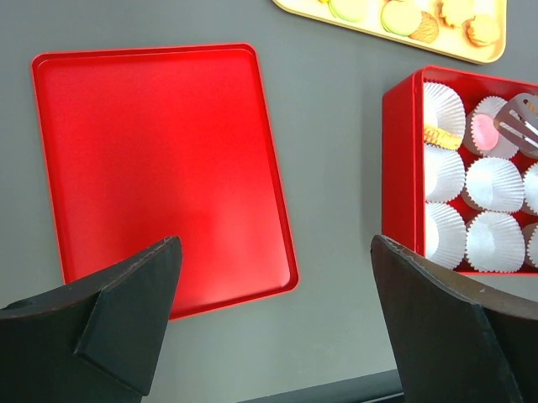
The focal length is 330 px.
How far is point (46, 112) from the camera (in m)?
0.281
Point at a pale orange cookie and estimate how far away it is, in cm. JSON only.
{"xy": [426, 33], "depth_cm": 38.1}
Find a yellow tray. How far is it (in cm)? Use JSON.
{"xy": [452, 42], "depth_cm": 39.6}
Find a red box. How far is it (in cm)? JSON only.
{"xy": [404, 199], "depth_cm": 32.0}
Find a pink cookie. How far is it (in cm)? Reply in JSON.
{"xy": [484, 132], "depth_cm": 36.1}
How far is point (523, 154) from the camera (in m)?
0.386
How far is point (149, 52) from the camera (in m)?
0.305
